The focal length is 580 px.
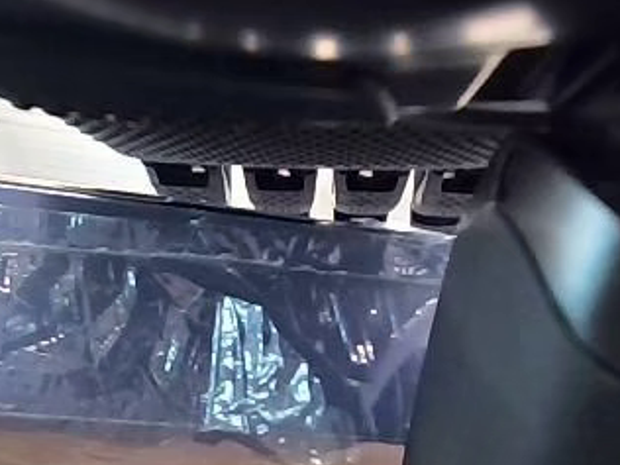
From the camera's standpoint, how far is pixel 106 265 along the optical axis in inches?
3.92

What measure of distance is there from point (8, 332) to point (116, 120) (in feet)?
0.16

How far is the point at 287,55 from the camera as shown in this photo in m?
0.05

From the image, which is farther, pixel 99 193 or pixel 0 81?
pixel 99 193

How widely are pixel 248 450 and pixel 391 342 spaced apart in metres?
0.03

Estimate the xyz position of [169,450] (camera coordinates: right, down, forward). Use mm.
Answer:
(-23, 36, 95)

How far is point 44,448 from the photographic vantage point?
0.10m

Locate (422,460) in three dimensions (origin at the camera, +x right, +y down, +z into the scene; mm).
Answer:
(13, 26, 65)

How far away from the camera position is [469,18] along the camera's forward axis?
0.05m

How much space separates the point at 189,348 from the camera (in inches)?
3.76

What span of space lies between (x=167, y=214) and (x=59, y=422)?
39mm

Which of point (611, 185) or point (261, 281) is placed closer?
point (611, 185)

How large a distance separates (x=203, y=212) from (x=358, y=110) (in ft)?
0.18

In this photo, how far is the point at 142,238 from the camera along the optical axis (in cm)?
10.3

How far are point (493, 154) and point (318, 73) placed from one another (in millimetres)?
22

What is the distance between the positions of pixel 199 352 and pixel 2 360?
30mm

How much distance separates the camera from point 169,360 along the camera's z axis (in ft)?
0.31

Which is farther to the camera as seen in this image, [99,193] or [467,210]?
[99,193]

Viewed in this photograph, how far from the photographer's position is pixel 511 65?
0.05m

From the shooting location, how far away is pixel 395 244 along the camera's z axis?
0.363 feet

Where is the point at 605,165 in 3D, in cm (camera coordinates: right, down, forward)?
(2.5, -0.6, 5.0)
